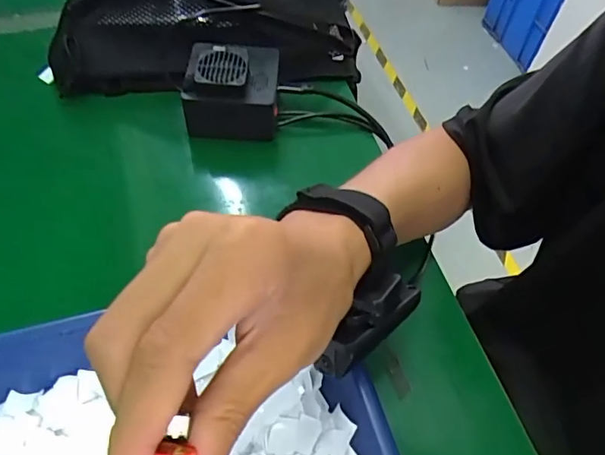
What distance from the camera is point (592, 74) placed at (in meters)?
0.25

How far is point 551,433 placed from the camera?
11.19 inches

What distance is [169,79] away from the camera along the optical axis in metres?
0.46

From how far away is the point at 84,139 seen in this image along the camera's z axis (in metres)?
0.54

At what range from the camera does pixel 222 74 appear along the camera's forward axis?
1.297 ft

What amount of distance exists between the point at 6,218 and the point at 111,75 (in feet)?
0.94

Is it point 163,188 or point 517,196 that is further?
point 163,188

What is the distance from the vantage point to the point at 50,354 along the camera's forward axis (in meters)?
0.30

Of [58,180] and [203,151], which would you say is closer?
[203,151]

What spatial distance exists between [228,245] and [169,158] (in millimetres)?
455

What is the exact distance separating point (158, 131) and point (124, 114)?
0.04 meters

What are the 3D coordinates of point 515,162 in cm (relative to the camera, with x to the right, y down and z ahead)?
(13.6, -4.2, 31.2)

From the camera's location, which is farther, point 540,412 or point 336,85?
point 336,85

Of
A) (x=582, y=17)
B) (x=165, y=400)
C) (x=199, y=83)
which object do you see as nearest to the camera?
(x=165, y=400)

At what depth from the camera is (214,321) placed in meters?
0.15

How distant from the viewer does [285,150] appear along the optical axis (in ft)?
1.52

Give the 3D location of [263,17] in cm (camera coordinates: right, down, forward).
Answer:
(-3.4, -17.8, 41.6)

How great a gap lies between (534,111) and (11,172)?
554 mm

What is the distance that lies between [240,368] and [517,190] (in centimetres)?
22.6

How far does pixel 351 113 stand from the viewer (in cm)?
43.6

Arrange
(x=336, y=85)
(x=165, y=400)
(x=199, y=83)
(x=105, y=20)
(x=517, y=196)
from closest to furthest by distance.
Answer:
(x=165, y=400) → (x=517, y=196) → (x=199, y=83) → (x=105, y=20) → (x=336, y=85)

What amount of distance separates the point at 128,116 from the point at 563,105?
40.6 cm

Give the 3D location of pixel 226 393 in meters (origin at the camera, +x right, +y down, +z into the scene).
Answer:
(-0.025, 0.055, 0.162)
